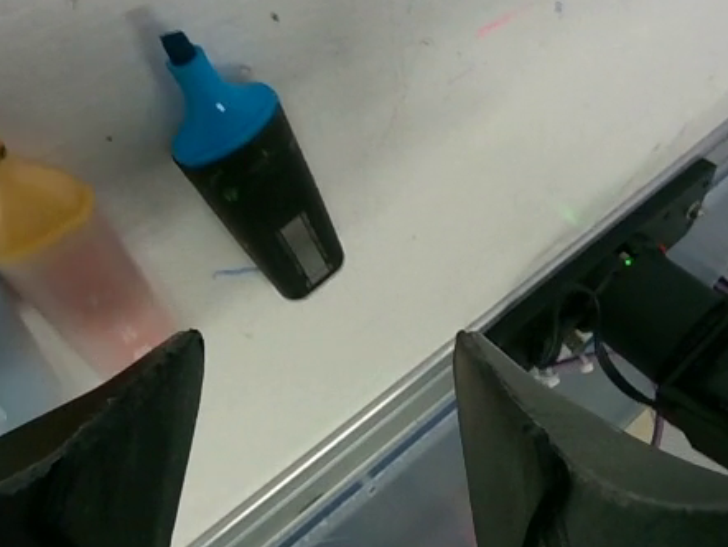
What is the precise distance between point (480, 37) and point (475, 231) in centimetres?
9.6

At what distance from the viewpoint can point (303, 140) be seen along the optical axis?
17.5 centimetres

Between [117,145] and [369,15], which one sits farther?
[369,15]

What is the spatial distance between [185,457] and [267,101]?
79 mm

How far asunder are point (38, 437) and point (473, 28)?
0.527 ft

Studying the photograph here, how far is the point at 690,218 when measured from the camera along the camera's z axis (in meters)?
0.424

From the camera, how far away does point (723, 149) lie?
41.5 cm

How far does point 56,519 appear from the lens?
0.078 m

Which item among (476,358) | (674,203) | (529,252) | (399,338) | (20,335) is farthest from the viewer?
(674,203)

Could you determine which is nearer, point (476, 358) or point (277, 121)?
point (476, 358)

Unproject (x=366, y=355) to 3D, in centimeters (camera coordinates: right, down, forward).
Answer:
(0.1, 3.5, 27.8)

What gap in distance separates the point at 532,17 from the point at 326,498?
25.4 centimetres

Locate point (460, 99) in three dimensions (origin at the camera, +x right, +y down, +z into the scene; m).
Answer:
(0.032, -0.058, 0.209)

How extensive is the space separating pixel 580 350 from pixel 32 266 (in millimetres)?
334

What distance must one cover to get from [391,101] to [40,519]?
0.478 feet

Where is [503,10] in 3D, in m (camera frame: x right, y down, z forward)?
(0.043, -0.082, 0.194)

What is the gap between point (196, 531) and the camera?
0.917ft

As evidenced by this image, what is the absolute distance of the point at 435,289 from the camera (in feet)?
0.928

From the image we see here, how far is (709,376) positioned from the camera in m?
0.324

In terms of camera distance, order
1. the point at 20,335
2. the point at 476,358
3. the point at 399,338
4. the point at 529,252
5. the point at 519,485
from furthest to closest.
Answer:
the point at 529,252, the point at 399,338, the point at 20,335, the point at 476,358, the point at 519,485

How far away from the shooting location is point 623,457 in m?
0.079

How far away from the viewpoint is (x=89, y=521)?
87 millimetres

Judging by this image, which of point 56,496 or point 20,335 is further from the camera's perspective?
point 20,335
